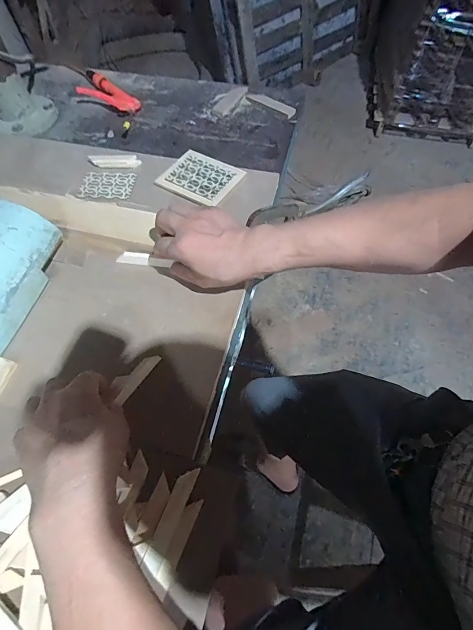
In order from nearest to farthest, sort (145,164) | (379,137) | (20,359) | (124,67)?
(20,359) → (145,164) → (379,137) → (124,67)

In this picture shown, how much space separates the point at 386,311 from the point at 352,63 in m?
1.678

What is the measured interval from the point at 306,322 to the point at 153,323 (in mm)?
1012

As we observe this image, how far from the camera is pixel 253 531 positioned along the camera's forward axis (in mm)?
1061

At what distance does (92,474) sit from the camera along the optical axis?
10.35 inches

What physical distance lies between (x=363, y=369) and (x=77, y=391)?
3.857 ft

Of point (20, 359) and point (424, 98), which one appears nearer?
point (20, 359)

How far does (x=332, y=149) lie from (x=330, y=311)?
1040 mm

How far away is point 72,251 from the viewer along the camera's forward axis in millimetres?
529

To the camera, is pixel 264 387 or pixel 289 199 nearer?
pixel 264 387

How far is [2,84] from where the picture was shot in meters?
0.646

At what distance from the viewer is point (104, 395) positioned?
0.402 m

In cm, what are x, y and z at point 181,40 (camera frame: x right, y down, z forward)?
(-34.8, -172.7, 224.4)

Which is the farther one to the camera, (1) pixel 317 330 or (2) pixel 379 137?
(2) pixel 379 137

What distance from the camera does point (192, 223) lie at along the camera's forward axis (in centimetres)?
43.1

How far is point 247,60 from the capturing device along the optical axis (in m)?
1.767

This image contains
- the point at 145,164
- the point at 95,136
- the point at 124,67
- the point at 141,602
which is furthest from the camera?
the point at 124,67

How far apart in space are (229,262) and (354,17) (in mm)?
2449

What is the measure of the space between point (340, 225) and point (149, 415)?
0.299 metres

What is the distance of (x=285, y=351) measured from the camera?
133.2 centimetres

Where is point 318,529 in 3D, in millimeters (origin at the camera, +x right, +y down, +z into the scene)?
(245, 641, 1065)

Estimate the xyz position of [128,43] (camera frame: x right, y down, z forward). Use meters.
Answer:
(-0.701, -1.760, 2.310)

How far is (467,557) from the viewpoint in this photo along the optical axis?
1.035 ft
